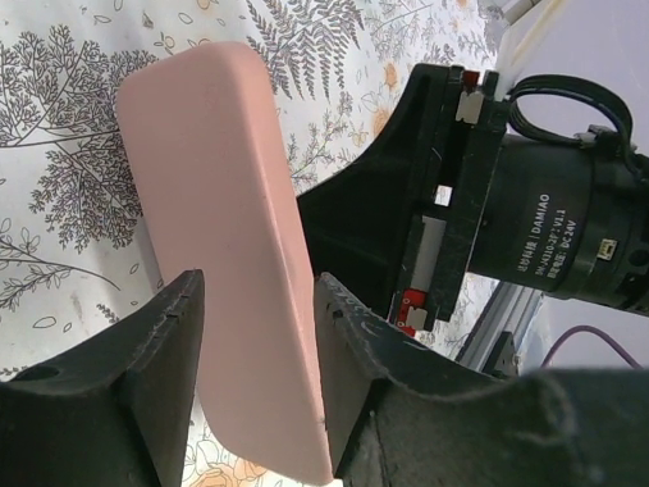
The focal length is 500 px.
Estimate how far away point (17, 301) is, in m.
0.177
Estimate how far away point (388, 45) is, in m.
0.414
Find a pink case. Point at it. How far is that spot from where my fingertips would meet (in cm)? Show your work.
Where the fingertips would meet: at (256, 285), depth ≈ 14.9 cm
Pink case: at (197, 112), depth ≈ 16.1 cm
Ahead = object depth - fingertip depth = 16.1 - 14.9 = 1.2 cm
Right of the fingertips ≈ -1.9 cm
Down from the fingertips ≈ -5.4 cm
Total distance = sqrt(ahead^2 + right^2 + down^2) = sqrt(1.2^2 + (-1.9)^2 + (-5.4)^2) = 5.8 cm
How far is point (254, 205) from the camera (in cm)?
15.7
